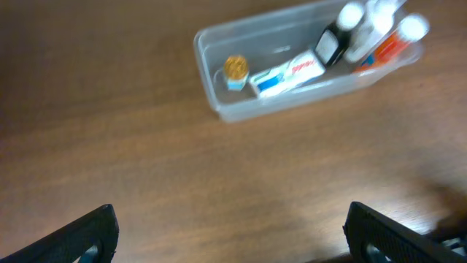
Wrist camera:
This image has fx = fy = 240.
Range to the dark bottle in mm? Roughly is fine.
About 380 millimeters.
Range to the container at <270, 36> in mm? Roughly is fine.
About 400 millimeters.
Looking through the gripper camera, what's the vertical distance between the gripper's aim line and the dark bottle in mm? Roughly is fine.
Up by 38 millimeters.
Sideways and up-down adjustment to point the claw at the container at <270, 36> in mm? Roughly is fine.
Right by 61 millimeters, up by 40 millimeters.
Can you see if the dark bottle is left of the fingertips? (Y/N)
N.
